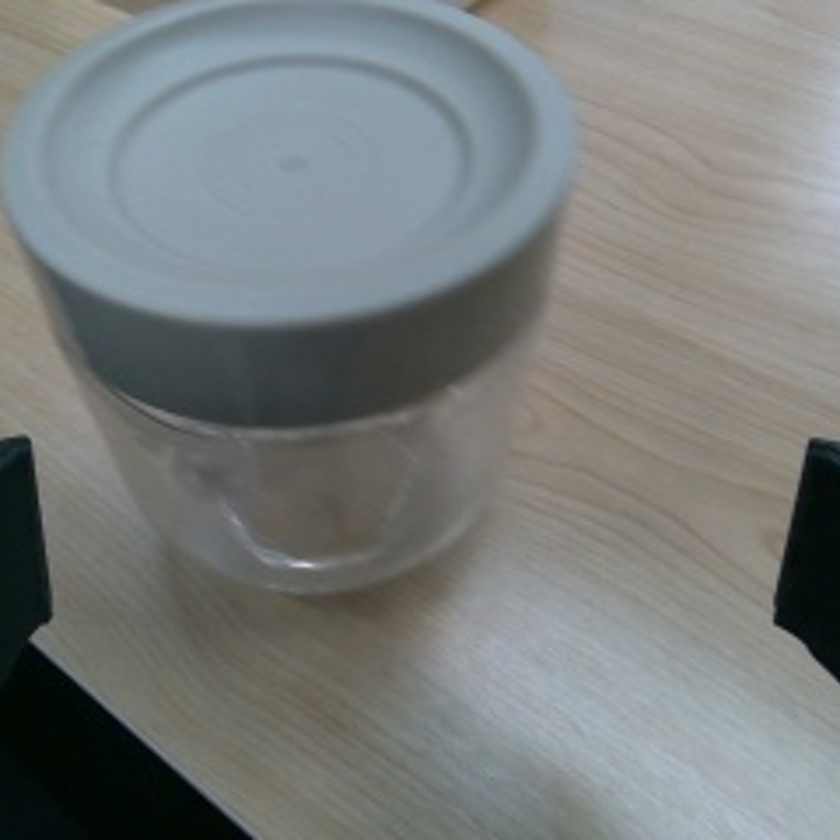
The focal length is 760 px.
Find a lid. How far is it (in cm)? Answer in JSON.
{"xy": [288, 162], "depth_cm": 10.9}
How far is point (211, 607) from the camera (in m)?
0.15
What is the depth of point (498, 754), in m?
0.14
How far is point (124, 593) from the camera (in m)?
0.16
